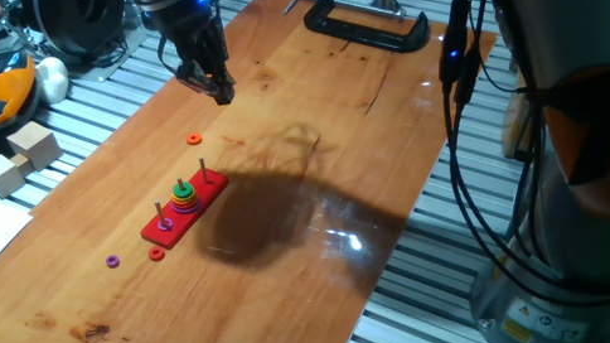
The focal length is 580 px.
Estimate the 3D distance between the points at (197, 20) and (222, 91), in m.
0.12
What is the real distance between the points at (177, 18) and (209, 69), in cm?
9.2
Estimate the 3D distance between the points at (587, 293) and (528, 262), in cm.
7.1
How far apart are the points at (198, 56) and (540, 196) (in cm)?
46.8
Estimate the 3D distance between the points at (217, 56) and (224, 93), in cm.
5.5
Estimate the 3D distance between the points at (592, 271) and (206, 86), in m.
0.53
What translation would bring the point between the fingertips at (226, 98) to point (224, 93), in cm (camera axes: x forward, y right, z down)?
-2.4, 0.1, -0.2
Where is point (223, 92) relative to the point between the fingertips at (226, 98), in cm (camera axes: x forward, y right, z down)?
-2.6, 0.0, -0.4
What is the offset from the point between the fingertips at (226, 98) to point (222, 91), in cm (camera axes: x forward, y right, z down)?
-2.7, -0.2, -0.5
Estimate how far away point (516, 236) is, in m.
0.71
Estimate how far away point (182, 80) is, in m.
0.76
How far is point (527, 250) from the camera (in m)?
0.69
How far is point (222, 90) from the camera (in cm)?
82.9
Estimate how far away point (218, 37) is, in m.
0.82
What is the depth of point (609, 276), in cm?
65.6
